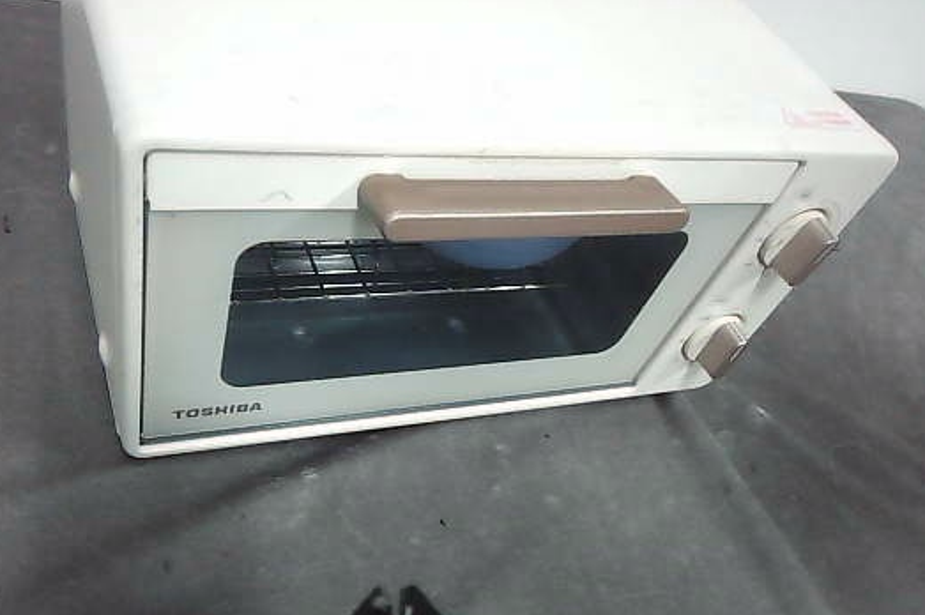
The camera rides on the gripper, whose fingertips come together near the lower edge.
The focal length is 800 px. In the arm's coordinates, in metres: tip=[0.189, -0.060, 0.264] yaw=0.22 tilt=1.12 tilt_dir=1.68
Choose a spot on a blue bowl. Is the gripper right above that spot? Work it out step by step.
Blue bowl: at (499, 258)
Where the gripper would land: below the image
Offset right in the image ≈ 0.074 m
Offset up in the image ≈ 0.256 m
Image right, in the arm's axes = (cos(yaw), sin(yaw)) = (cos(0.22), sin(0.22)) = (0.976, 0.218)
Image up, in the arm's axes = (-sin(yaw), cos(yaw)) = (-0.218, 0.976)
Move = offset right · image right + offset up · image up = 0.074 · (0.976, 0.218) + 0.256 · (-0.218, 0.976) = (0.016, 0.266) m
New position = tip + move = (0.189, -0.060) + (0.016, 0.266) = (0.205, 0.206) m
Length of the move = √(0.016² + 0.266²) = 0.266 m
Lined up (within 0.02 m)? 0.266 ≥ 0.02, so no
